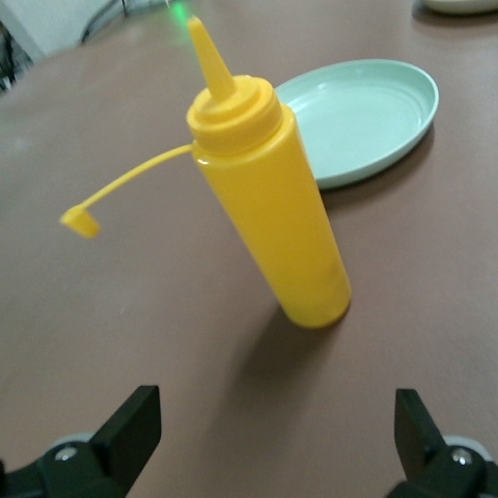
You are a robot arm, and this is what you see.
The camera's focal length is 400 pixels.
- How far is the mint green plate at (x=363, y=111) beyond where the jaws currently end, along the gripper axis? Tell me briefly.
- 10.1 inches or so.
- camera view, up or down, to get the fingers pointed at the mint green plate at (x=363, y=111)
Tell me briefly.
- Up, in the image.
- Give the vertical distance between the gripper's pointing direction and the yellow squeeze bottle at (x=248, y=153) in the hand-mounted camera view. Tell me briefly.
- Estimate: 3.9 inches up.
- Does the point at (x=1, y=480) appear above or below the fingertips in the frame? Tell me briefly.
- In the frame, the point at (x=1, y=480) is below the fingertips.
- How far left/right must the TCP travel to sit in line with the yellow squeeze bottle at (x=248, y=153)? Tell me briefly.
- Should be 0.5 inches to the left.
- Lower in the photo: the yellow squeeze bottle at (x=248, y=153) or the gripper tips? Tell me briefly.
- The gripper tips are lower in the photo.
